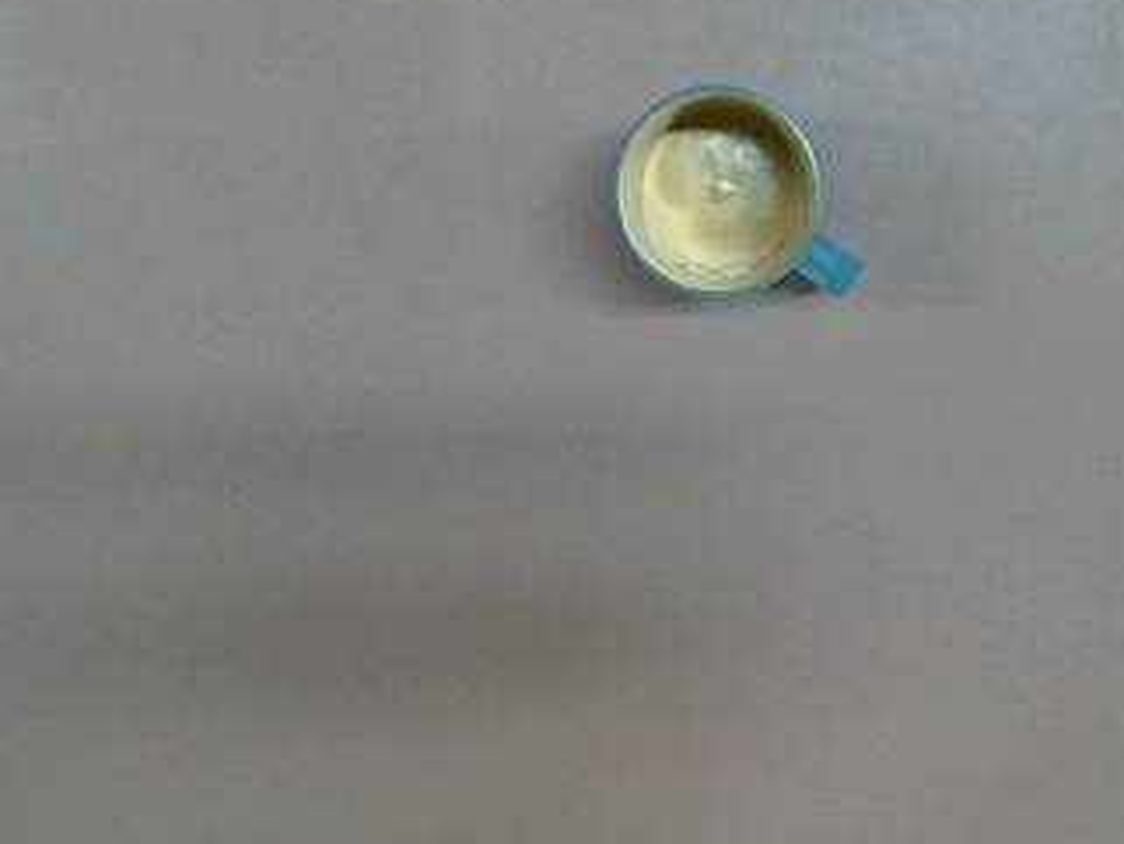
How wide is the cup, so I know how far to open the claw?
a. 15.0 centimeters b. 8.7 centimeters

b

